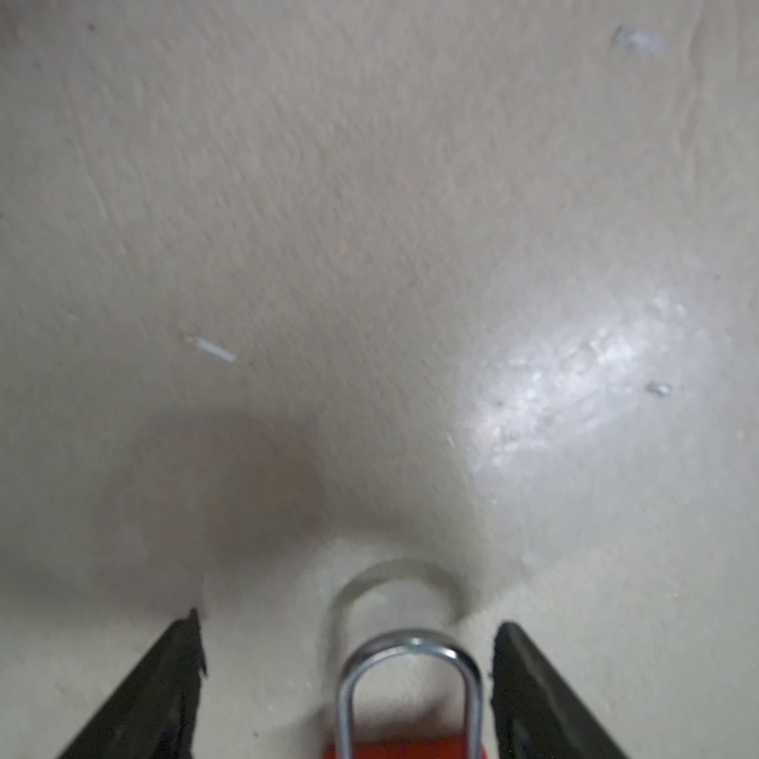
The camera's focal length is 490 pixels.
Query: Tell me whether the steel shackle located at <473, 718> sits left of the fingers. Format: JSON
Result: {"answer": false}
